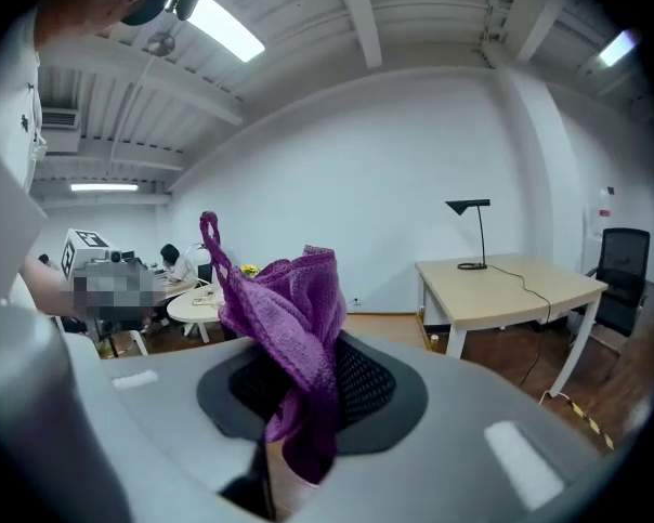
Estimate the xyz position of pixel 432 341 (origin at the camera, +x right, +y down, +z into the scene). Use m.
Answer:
(0.359, 0.274, 0.477)

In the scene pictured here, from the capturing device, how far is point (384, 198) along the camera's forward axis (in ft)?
3.750

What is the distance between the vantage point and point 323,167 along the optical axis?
118.9 centimetres

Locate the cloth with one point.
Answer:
(288, 326)

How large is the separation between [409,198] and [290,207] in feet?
3.152

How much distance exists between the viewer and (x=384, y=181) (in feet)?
3.642

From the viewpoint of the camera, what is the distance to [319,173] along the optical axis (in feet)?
3.964

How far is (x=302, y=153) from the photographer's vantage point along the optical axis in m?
1.193

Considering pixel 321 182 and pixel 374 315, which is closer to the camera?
pixel 374 315

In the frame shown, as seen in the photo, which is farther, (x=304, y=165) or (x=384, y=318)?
(x=304, y=165)

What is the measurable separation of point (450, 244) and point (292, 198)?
1328mm

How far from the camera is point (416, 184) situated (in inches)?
41.82

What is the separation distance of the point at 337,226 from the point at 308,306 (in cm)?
123.8

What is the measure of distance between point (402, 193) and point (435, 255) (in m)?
0.539

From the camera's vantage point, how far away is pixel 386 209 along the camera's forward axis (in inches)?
45.77

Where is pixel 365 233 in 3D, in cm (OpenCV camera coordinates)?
(29.9, -21.7, 124.1)

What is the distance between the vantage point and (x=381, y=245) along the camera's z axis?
1.235 m

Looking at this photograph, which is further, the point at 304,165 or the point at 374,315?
the point at 304,165
